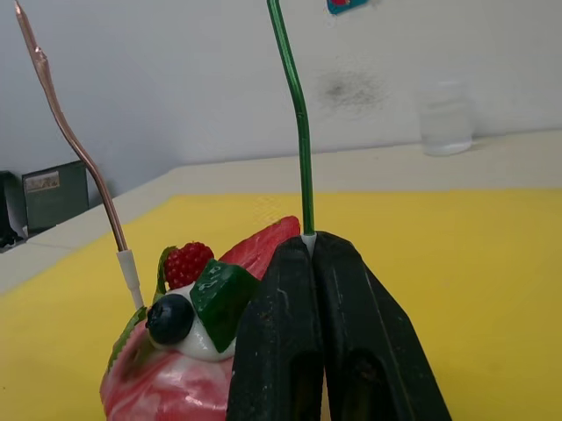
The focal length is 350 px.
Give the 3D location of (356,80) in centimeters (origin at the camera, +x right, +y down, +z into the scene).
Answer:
(12.4, -21.5, 56.8)

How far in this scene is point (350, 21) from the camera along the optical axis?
0.537m

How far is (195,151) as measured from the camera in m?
0.825

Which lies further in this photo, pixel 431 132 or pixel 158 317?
pixel 431 132

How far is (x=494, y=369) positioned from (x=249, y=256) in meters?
0.125

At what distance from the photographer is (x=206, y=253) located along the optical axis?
0.411 ft

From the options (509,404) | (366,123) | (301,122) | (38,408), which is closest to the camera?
(301,122)

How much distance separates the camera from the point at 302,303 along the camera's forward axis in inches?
2.58

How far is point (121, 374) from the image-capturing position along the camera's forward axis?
0.104 m

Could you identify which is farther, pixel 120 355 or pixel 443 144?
pixel 443 144

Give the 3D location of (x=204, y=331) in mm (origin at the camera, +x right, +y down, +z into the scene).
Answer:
(-23, 37, 101)

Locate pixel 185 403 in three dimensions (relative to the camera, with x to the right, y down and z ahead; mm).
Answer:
(-27, 54, 93)

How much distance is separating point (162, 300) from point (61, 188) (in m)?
1.154

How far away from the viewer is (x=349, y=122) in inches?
23.66

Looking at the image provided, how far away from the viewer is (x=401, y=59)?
519mm

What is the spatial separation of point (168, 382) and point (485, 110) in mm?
544

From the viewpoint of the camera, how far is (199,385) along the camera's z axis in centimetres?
9.4

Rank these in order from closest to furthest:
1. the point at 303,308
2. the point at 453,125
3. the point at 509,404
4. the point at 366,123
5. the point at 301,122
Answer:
the point at 303,308 < the point at 301,122 < the point at 509,404 < the point at 453,125 < the point at 366,123

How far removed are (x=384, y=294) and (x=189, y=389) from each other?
0.062 meters

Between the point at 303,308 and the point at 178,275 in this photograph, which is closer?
the point at 303,308

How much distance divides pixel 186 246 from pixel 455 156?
42.8 centimetres

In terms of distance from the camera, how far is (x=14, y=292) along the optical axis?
0.366 m

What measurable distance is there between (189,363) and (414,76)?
54.0 centimetres
